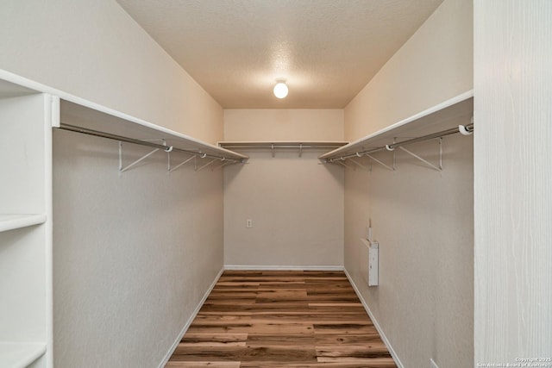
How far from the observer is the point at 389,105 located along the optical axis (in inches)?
93.2

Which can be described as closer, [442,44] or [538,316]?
[538,316]

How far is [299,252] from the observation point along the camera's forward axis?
422cm

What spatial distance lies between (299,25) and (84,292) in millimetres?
1880

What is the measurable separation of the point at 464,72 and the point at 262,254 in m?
3.48

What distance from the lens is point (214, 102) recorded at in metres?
3.71

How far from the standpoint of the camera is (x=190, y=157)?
267 cm

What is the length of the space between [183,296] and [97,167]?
158 centimetres

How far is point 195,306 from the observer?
2852mm

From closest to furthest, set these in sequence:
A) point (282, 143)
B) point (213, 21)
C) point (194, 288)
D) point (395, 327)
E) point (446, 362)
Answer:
point (446, 362) → point (213, 21) → point (395, 327) → point (194, 288) → point (282, 143)

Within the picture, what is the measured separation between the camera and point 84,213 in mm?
1271

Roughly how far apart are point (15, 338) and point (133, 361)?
3.71ft

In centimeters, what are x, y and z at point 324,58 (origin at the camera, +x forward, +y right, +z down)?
(232, 40, -103)

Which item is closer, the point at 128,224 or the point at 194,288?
the point at 128,224

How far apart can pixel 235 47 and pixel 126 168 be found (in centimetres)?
121

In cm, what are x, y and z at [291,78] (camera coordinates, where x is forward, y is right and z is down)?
(284, 16, -105)

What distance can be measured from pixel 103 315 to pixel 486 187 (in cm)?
167

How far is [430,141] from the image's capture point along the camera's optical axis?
1.63m

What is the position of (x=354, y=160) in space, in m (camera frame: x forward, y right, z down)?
(3.39, 0.94, -0.28)

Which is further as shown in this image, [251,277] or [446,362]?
[251,277]

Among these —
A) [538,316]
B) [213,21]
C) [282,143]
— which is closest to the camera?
[538,316]

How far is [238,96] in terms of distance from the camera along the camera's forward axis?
351 centimetres

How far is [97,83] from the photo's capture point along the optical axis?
137 cm
